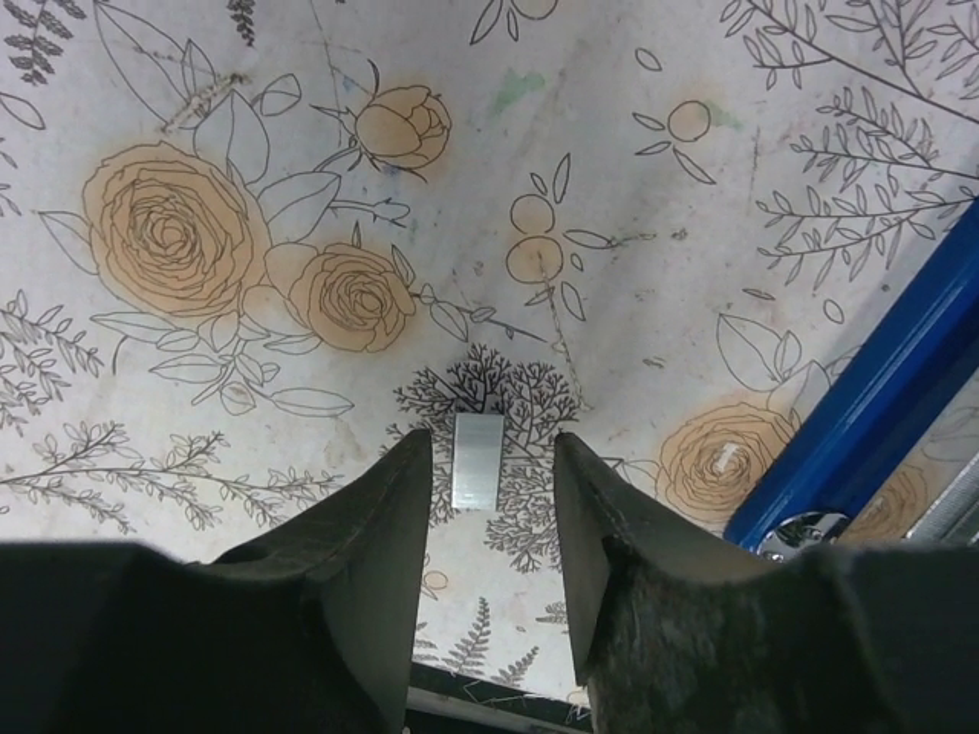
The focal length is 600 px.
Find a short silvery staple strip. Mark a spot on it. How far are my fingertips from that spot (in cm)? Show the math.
Where the fingertips would meet: at (492, 448), depth ≈ 14.9 cm
Short silvery staple strip: at (478, 461), depth ≈ 15.7 cm
Ahead = object depth − fingertip depth = 15.7 − 14.9 = 0.8 cm
Right of the fingertips ≈ -0.4 cm
Down from the fingertips ≈ 0.4 cm
Total distance = √(ahead² + right² + down²) = √(0.8² + (-0.4)² + 0.4²) = 1.0 cm
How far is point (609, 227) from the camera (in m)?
0.130
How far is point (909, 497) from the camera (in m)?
0.163
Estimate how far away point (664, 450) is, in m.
0.157
